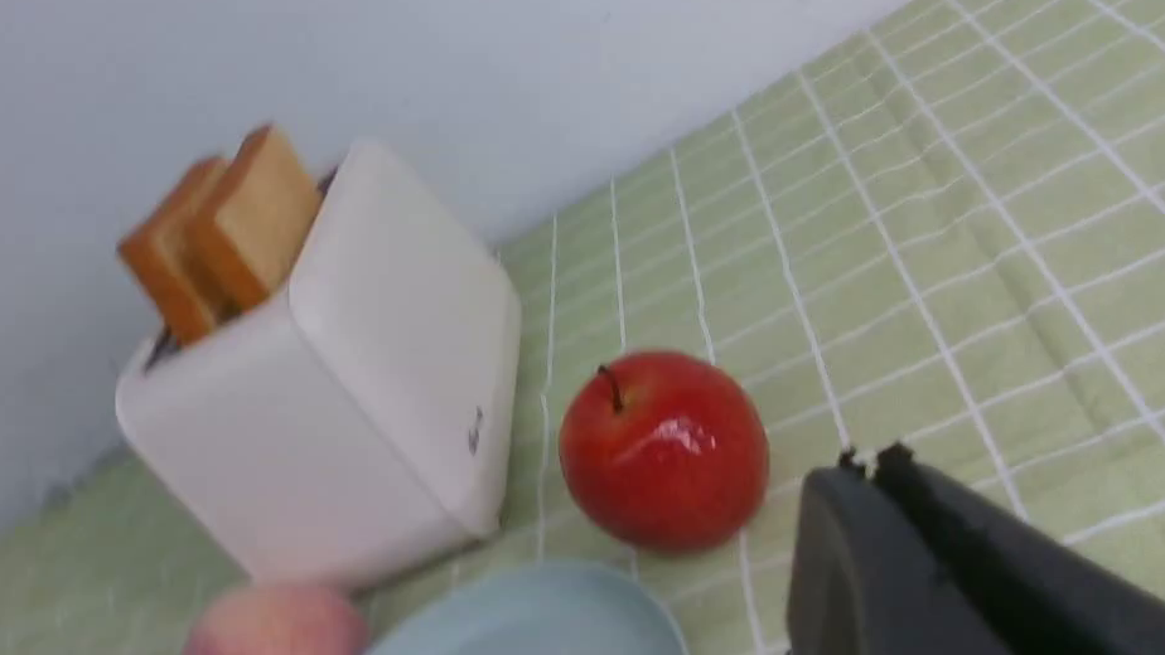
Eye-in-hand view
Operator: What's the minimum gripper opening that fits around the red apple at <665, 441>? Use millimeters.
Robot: About 78 mm.
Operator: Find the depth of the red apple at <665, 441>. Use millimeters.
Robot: About 420 mm.
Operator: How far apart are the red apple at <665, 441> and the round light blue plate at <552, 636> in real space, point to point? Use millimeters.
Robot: About 102 mm.
